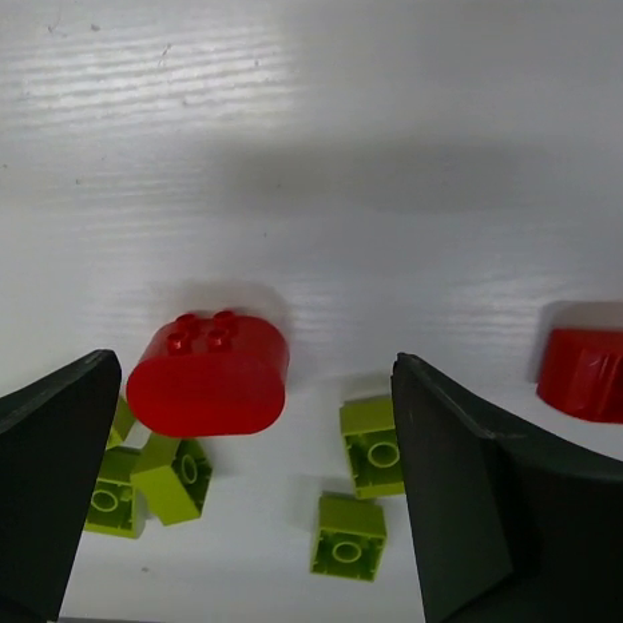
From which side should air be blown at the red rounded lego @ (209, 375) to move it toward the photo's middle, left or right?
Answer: Left.
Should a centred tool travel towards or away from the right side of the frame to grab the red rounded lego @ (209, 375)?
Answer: Away from.
